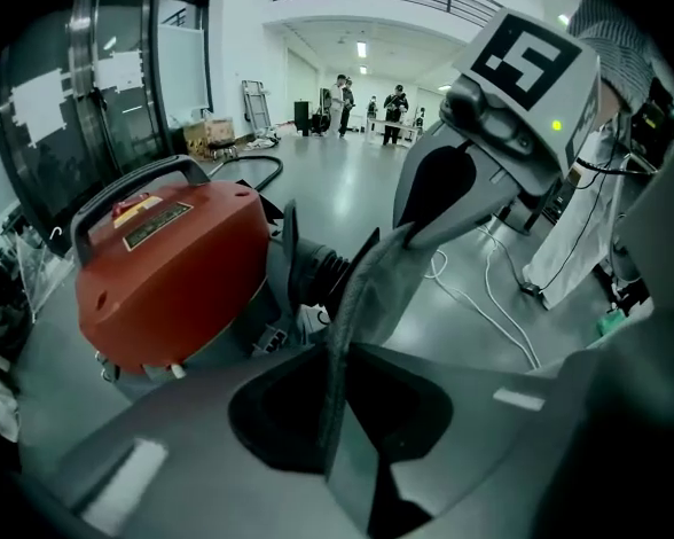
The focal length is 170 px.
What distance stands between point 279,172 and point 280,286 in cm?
151.0

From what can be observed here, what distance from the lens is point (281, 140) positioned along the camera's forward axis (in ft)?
8.512

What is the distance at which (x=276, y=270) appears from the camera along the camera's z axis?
0.449ft

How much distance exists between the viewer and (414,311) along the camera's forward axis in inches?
22.66

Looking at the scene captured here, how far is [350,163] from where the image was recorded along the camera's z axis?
1700mm

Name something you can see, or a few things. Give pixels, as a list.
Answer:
- vacuum cleaner (173, 268)

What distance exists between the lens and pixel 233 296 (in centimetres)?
11.2

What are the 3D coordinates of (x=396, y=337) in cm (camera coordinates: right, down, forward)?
(18.5, 21.5, 51.1)

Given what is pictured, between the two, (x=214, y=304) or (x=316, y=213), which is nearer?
(x=214, y=304)

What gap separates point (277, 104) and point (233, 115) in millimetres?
1758

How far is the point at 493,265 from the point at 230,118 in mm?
3311

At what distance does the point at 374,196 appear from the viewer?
3.748ft

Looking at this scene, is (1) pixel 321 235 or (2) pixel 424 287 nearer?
(2) pixel 424 287

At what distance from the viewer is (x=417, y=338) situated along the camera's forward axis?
513 millimetres

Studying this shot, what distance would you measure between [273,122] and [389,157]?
9.647 feet

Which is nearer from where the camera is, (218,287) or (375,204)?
(218,287)

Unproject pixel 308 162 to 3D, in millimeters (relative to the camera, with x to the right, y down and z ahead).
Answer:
(-291, -1122, 1610)

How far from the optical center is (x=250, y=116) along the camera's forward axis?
2152mm
